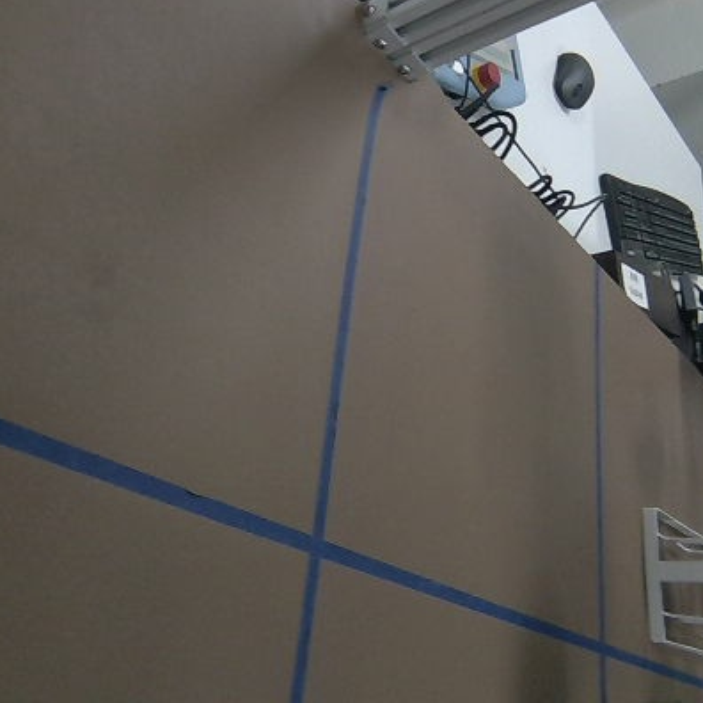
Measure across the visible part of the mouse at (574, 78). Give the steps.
Physical size ~ 8.6 cm
Edges: (574, 54), (574, 109)
Apparent size = 109 - 54 = 55 px
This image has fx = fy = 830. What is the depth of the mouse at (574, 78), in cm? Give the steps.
Depth = focal length * physical size / apparent size = 830 * 8.6 / 55 = 129.8 cm
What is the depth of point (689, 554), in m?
0.933
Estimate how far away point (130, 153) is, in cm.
43.1
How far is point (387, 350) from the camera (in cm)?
57.5
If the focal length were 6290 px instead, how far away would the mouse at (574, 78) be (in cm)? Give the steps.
Depth = focal length * physical size / apparent size = 6290 * 8.6 / 55 = 983.5 cm
